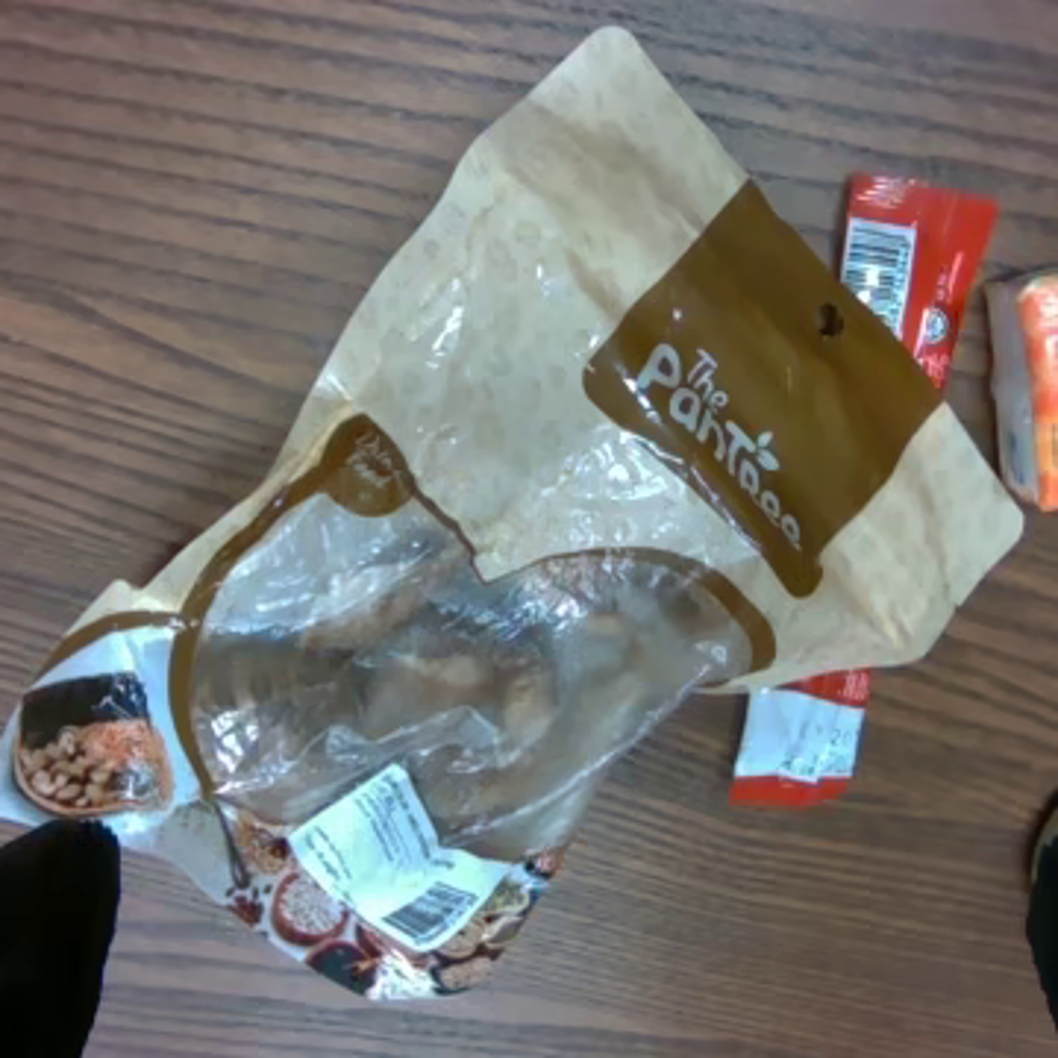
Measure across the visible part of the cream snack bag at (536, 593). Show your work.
Actual span ≈ 21.4 cm
Opposite edges: (258, 929), (815, 257)
Span in the image = sqrt((815 - 258)^2 + (929 - 257)^2) = 873 px
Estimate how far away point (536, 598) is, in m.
0.214
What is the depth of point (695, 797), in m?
0.261
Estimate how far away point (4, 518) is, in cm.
23.6
